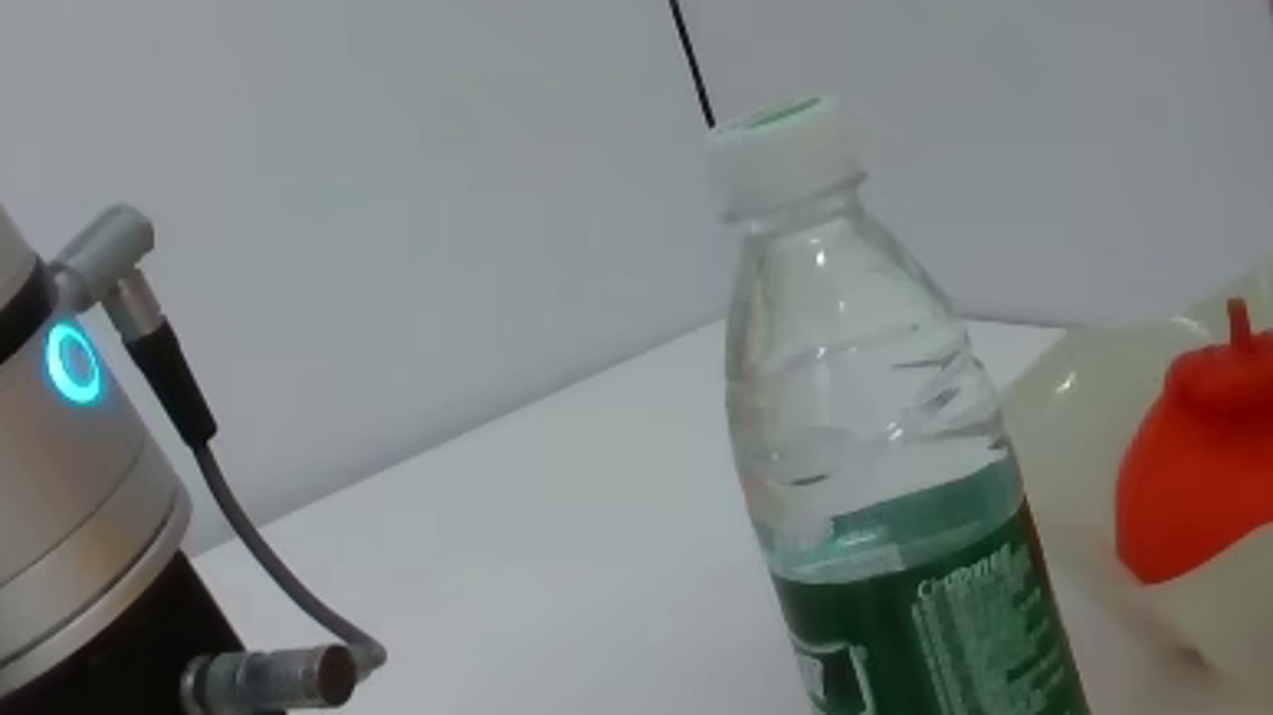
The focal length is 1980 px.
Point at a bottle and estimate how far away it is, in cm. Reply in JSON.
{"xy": [910, 565], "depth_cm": 41.5}
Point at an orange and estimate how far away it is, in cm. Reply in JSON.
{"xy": [1228, 454], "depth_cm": 50.6}
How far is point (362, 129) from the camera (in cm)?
94.7
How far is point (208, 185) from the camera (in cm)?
91.5
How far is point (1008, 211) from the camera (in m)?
0.839
